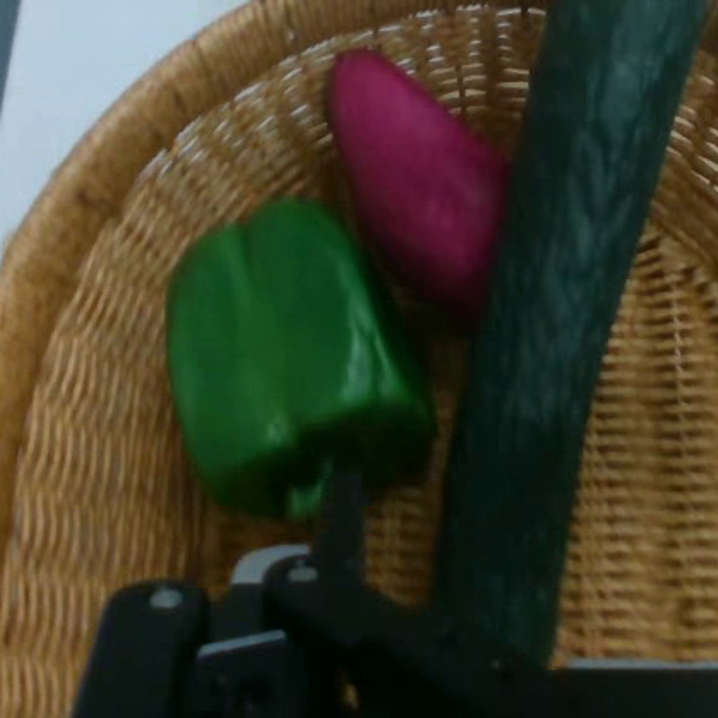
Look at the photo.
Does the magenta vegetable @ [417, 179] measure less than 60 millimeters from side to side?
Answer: yes
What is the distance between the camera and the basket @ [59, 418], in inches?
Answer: 11.5 inches
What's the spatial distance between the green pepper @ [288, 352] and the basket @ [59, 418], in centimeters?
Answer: 7.2 centimeters
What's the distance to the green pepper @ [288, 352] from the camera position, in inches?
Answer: 10.7 inches
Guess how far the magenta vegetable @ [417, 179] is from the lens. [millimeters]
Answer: 288 millimeters
